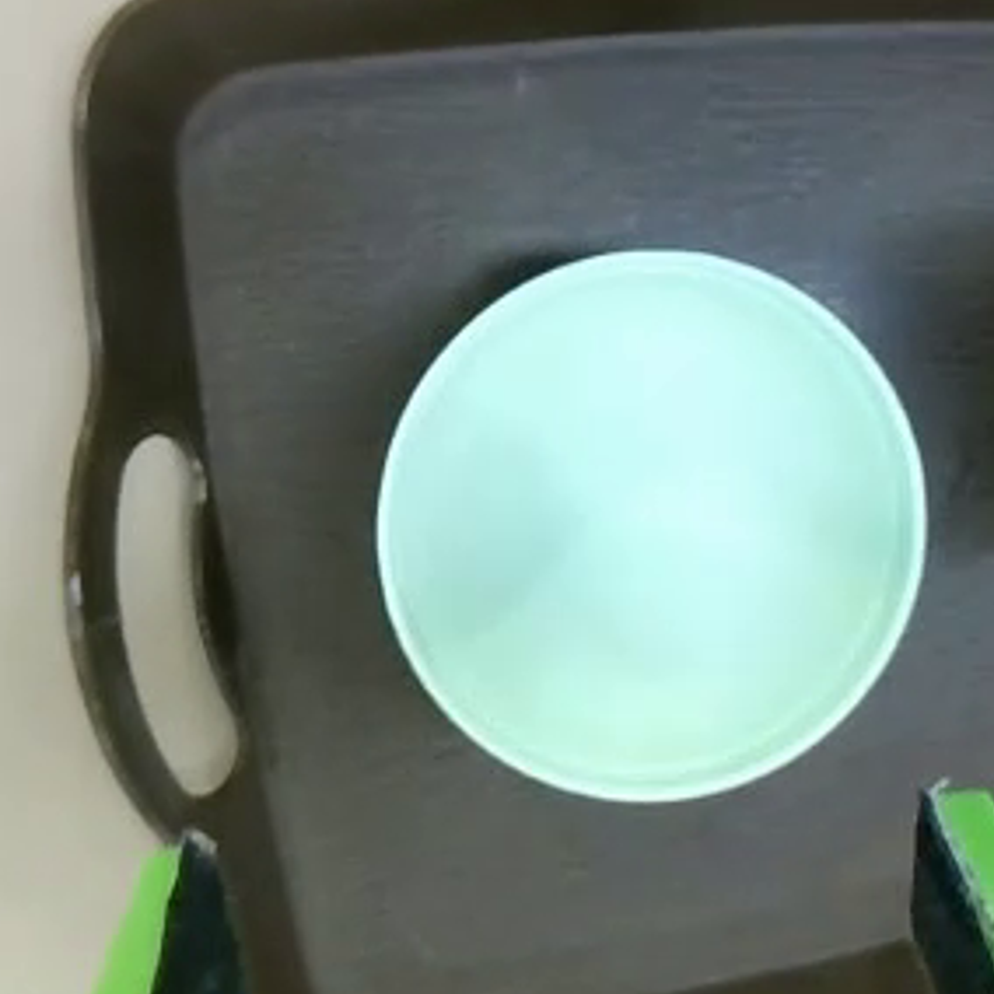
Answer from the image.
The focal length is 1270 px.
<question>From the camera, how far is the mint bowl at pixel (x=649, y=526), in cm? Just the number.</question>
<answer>30.3</answer>
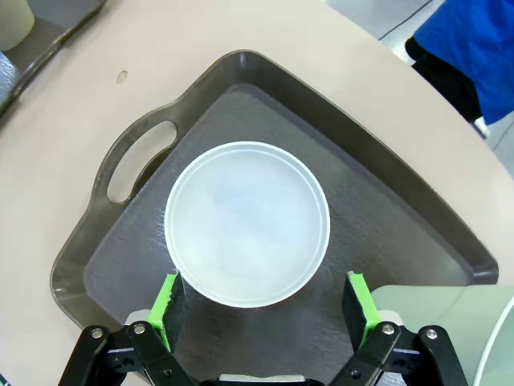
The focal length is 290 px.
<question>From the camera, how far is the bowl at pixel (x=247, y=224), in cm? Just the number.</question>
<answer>23.9</answer>
